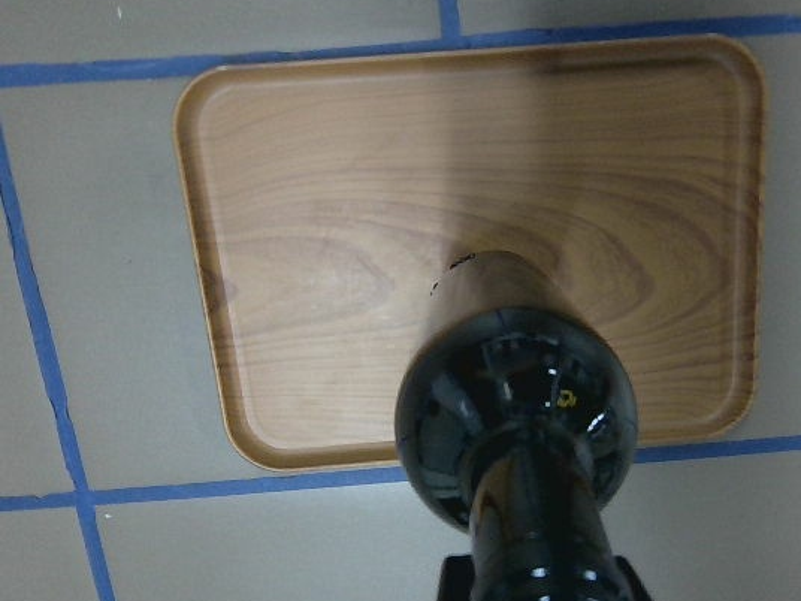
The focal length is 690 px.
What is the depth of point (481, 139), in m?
0.370
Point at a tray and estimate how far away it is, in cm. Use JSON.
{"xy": [602, 160], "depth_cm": 37.6}
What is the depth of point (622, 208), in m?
0.383
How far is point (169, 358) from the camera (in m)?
0.394
